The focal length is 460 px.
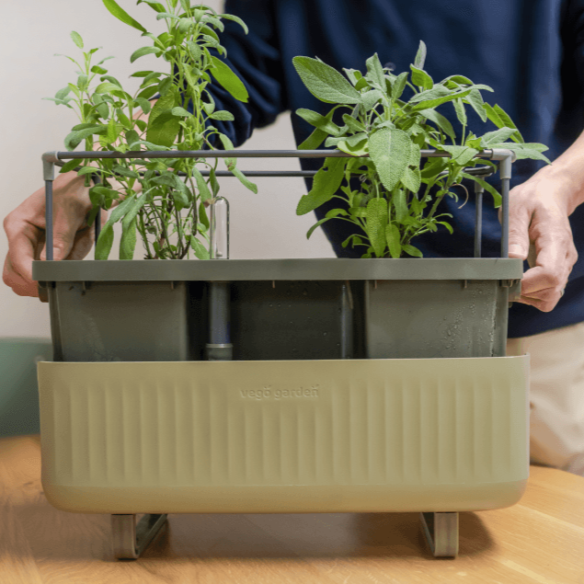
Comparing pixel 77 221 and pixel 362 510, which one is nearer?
pixel 362 510

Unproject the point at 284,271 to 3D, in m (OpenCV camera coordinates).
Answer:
(-0.01, -0.02, 0.46)

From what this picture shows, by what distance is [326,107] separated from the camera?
2.92ft

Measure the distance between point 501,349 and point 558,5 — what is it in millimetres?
668

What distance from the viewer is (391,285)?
47 centimetres

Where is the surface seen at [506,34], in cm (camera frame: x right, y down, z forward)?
(38, -45, 81)

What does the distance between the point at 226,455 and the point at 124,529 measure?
140mm

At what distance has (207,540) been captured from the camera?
53 centimetres

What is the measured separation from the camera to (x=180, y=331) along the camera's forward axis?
1.56ft

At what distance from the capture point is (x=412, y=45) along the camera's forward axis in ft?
2.77

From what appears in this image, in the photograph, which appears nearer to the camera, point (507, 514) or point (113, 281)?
point (113, 281)

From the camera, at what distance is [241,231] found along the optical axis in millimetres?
938

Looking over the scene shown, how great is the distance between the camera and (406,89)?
2.69ft

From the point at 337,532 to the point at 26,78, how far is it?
951 mm

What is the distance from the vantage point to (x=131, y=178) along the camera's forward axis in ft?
1.87

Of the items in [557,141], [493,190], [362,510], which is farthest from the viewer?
[557,141]

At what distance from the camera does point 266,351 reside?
506mm

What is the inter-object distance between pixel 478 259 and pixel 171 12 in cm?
44

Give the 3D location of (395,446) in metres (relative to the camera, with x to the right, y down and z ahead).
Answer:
(0.10, 0.15, 0.46)

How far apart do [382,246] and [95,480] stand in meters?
0.38

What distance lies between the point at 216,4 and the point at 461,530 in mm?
1020

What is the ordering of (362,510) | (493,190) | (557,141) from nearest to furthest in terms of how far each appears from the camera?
(362,510) → (493,190) → (557,141)

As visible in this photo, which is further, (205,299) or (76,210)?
(76,210)
